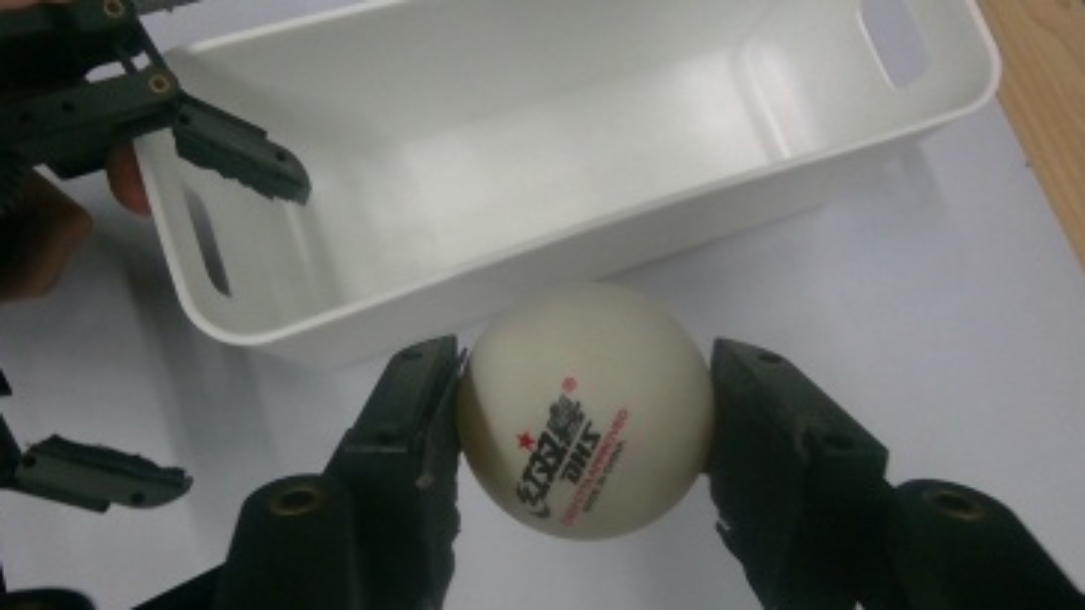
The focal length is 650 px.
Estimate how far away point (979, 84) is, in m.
0.218
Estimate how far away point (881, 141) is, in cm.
21.2
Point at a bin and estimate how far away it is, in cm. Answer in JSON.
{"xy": [557, 147], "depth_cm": 30.2}
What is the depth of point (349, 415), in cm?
27.9
